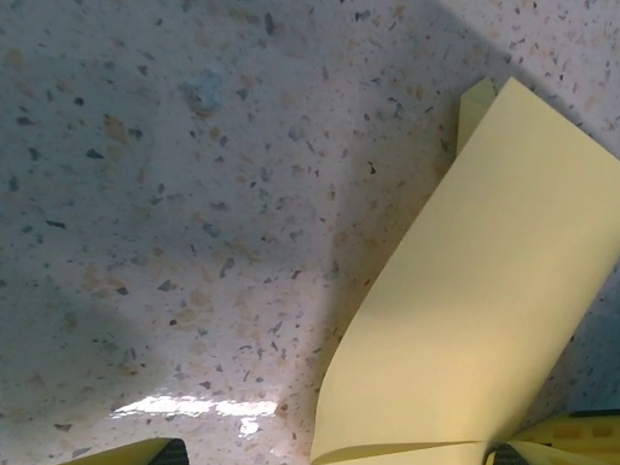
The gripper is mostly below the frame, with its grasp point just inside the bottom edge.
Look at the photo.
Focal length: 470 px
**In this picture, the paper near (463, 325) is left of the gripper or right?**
right

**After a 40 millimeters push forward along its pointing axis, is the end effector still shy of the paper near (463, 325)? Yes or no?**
yes

